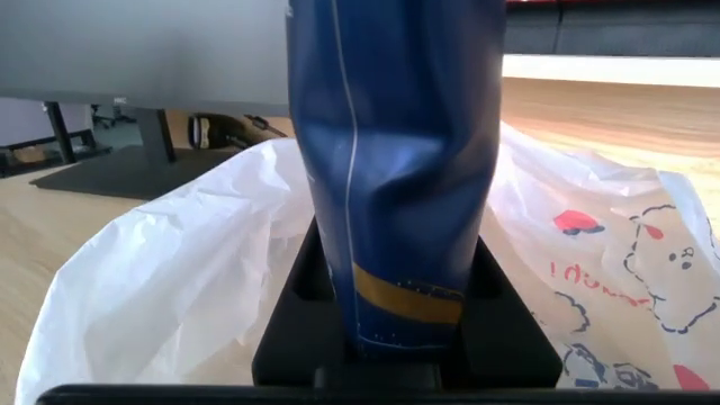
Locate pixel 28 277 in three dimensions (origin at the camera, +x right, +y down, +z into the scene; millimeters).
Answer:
(-294, 66, 329)

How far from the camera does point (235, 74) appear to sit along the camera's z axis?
471 millimetres

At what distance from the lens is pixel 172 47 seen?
1.598 feet

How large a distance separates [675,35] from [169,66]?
55.5cm

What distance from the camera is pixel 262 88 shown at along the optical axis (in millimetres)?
465

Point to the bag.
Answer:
[169, 294]

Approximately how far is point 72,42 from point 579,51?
0.647 m

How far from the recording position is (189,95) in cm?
49.2

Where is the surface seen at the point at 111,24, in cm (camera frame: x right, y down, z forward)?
(-33.8, -24.6, 50.4)

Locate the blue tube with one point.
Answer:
[393, 169]

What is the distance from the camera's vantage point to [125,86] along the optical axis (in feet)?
1.685

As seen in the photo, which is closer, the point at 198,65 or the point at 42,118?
the point at 198,65

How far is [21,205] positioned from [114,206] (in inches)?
4.68

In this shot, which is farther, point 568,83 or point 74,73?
point 74,73

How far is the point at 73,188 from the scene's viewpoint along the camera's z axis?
0.506 meters

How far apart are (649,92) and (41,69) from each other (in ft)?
2.607

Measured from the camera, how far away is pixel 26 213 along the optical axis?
1.466 feet

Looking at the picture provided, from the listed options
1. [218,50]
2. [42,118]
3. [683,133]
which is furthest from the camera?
[42,118]

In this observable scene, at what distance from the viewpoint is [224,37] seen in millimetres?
467
